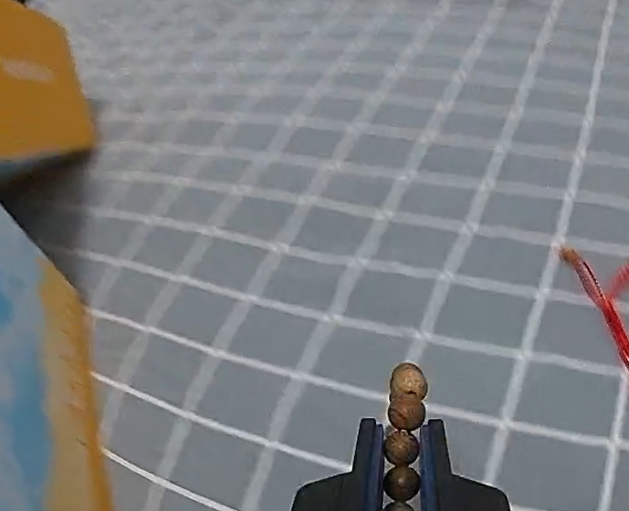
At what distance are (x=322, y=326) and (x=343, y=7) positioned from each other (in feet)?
1.18

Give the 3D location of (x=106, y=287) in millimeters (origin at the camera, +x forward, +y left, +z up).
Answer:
(341, 133, -18)

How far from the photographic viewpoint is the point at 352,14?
49.8 centimetres

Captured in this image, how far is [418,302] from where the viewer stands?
0.28 metres

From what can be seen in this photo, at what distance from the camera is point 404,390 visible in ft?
0.40

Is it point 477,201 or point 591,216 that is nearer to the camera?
point 591,216

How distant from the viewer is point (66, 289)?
313mm

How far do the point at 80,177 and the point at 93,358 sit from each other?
0.596 ft

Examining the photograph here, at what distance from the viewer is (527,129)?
1.128 ft

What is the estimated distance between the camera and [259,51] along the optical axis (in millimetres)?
488

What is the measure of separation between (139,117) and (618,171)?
383 millimetres

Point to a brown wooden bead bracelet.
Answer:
[406,387]

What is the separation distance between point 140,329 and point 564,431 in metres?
0.23

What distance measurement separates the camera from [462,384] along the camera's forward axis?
0.24m

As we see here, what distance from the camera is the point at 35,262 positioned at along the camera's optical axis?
0.930 ft

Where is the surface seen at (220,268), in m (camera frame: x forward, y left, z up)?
(0.326, 0.055, -0.007)

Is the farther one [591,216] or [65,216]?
[65,216]

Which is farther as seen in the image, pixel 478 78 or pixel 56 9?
pixel 56 9
